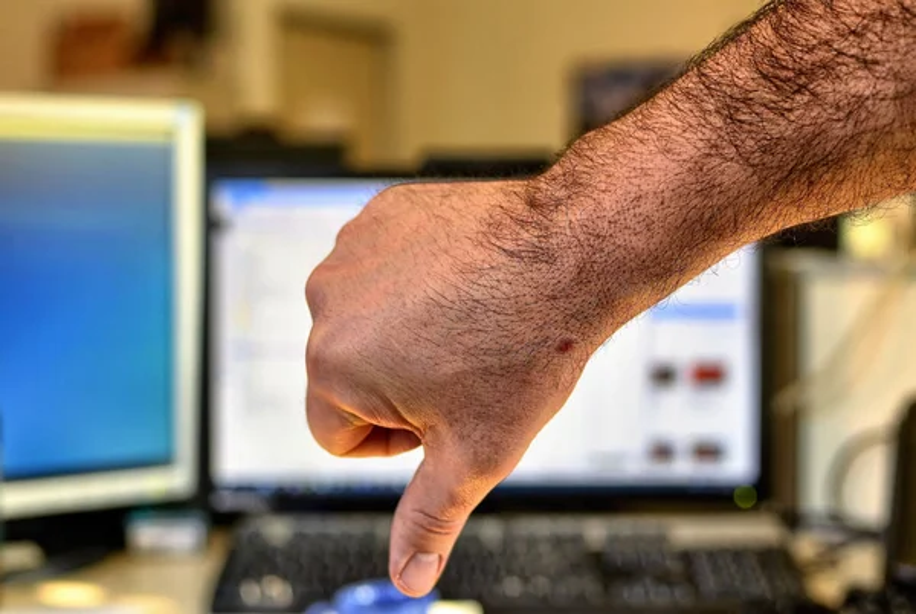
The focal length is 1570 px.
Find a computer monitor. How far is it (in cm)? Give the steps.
Position in the image: (590, 443)
Edges: (214, 338), (759, 416)
Apparent size = √((759 - 214)² + (416 - 338)²) = 551 px
Actual size ≈ 49.0 cm
Depth = focal length · actual size / apparent size = 1570 · 49.0 / 551 = 139.6 cm
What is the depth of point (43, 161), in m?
1.32
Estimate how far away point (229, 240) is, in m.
1.39
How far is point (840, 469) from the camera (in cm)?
153.6
